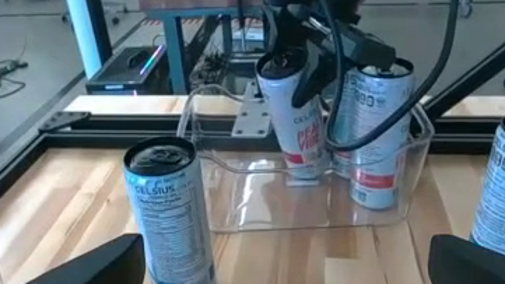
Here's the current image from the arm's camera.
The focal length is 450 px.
> sideways offset the held can at 294,118 vs gripper
(Unit: m)
0.034 m right
> After going 0.27 m forward, am I still short of the held can at 294,118? Answer yes or no.
Yes
